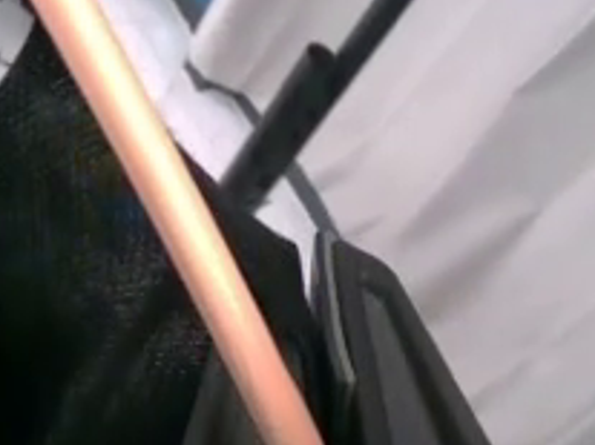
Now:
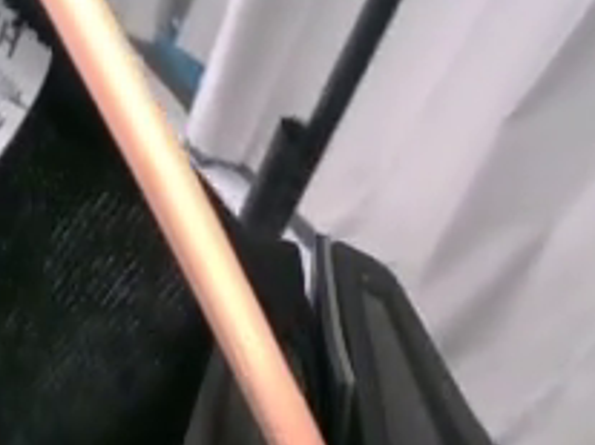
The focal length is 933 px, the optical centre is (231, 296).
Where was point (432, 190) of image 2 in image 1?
[431, 150]
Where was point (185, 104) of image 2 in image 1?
[191, 22]
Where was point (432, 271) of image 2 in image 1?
[417, 230]
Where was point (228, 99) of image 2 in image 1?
[239, 21]
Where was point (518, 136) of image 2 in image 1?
[528, 107]
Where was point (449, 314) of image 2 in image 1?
[429, 275]
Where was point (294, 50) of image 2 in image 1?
out of view
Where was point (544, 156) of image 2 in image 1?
[551, 132]
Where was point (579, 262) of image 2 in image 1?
[566, 245]
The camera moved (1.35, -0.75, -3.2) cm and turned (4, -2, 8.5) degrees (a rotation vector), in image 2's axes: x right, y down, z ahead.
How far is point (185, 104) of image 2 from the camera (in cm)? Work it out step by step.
Match in image 1: (191, 22)
Lens distortion: small
With the camera's turn undone = (191, 22) rotated by (-4, 2, -8.5) degrees = (189, 98)
Disparity in y = 98 - 104 = -6 px, too small to triangulate
Estimated depth ≈ 189.5 cm
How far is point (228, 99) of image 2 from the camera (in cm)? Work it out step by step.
Match in image 1: (239, 21)
Lens distortion: small
With the camera's turn undone = (239, 21) rotated by (-4, 2, -8.5) degrees = (236, 90)
Disparity in y = 90 - 99 = -9 px, too small to triangulate
Estimated depth ≈ 174.3 cm
